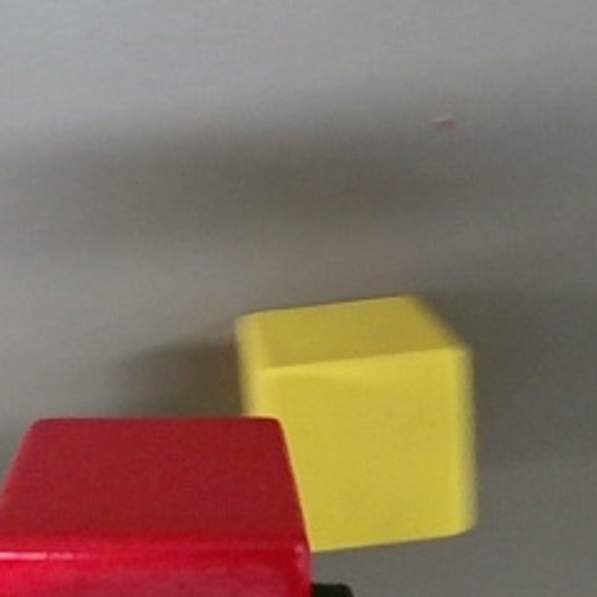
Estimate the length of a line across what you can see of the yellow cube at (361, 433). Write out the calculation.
Real span ≈ 6.3 cm
Edges: (347, 303), (375, 547)
Span in the image = √((375 - 347)² + (547 - 303)²) = 246 px
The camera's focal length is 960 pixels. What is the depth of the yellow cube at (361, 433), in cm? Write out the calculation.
Depth = focal length × real span / span in the image = 960 × 6.3 / 246 = 24.6 cm
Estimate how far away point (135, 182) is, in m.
0.254
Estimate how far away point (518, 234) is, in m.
0.263
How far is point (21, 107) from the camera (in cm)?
24.8
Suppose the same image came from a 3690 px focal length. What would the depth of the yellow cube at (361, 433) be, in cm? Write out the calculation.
Depth = focal length × real span / span in the image = 3690 × 6.3 / 246 = 94.5 cm
